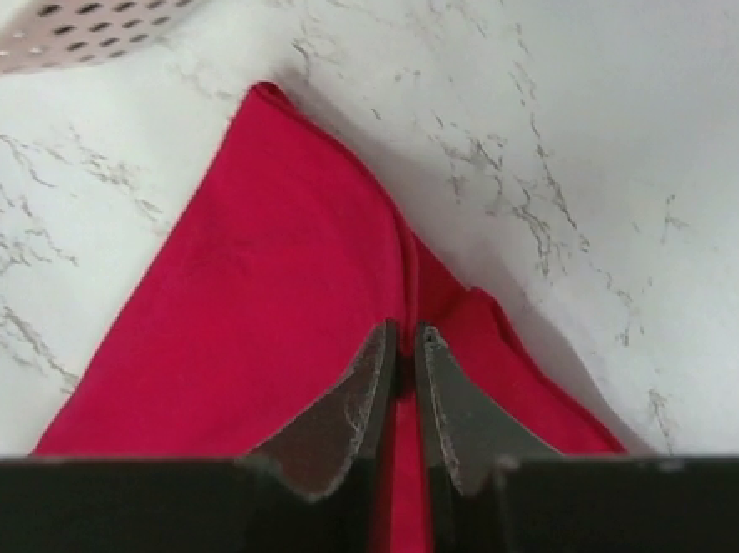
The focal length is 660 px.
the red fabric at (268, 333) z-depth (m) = 0.23
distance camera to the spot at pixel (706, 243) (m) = 0.16
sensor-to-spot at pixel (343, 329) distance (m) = 0.21
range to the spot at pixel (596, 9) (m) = 0.16
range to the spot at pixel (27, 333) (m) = 0.30
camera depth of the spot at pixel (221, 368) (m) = 0.24
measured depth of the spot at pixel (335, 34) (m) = 0.20
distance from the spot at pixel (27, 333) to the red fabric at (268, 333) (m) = 0.14
